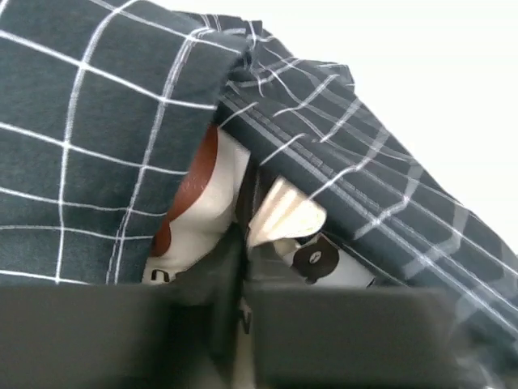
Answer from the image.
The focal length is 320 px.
Euclidean distance, fingertips → the checked pillowcase near x=81, y=121?
Answer: approx. 0.088 m
